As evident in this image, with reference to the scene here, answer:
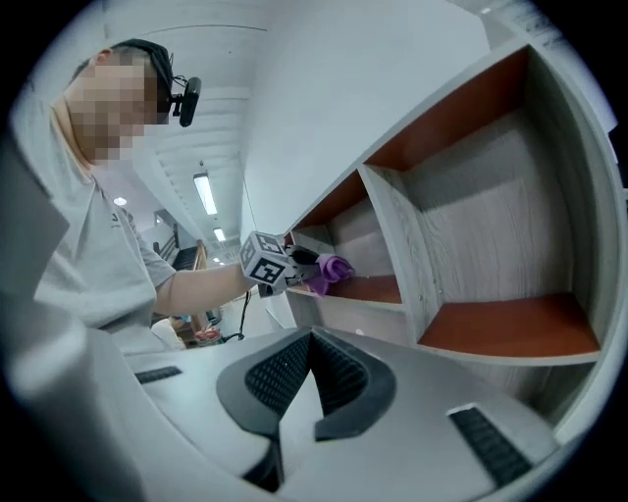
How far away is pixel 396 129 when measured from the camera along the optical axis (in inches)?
4.86

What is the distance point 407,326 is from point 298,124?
0.711m

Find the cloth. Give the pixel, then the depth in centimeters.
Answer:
(331,270), 35.3 centimeters

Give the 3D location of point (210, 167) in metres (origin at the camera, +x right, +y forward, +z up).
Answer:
(-1.425, 1.622, 1.132)

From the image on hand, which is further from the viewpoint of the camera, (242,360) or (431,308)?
(431,308)

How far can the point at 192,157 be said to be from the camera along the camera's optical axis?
1.326m

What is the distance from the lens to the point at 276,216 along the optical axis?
3.111 ft

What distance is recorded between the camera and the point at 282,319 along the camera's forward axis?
5.506ft

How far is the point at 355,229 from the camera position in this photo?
1.294 ft

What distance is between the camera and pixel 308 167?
0.515 m

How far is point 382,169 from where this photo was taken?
197 millimetres

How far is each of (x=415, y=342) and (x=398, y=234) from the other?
6.14 inches

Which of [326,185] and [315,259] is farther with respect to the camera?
[326,185]

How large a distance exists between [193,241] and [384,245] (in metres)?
4.896

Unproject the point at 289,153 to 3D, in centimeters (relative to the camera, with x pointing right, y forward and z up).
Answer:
(-11.3, 60.3, 44.2)

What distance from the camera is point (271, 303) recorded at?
1962 mm

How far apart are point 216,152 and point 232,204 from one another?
4.651 feet

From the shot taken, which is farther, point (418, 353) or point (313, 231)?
point (313, 231)
